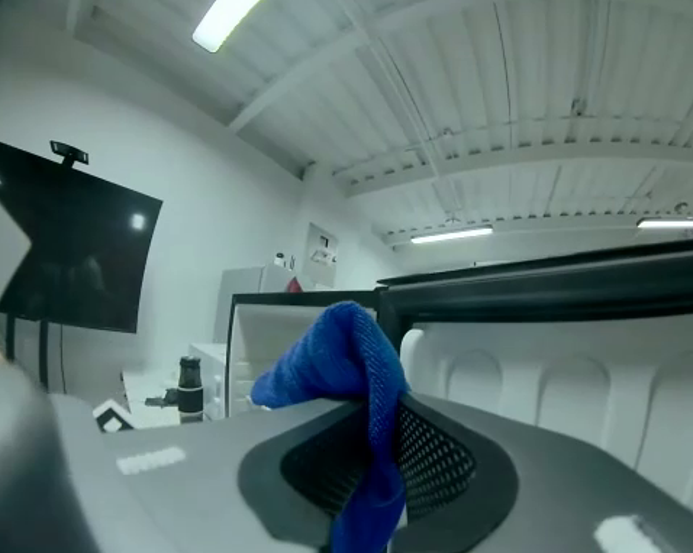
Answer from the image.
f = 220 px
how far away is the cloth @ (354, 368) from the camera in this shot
It's 9.3 centimetres away.
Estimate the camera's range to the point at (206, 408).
The point at (206, 408) sits about 70.4 centimetres away.
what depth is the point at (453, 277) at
Somewhere near 13.1 centimetres.
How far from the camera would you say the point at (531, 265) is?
It's roughly 9.2 centimetres from the lens.
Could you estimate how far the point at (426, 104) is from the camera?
It's 148.9 centimetres away.
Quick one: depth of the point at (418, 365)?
Approximately 13.6 centimetres.
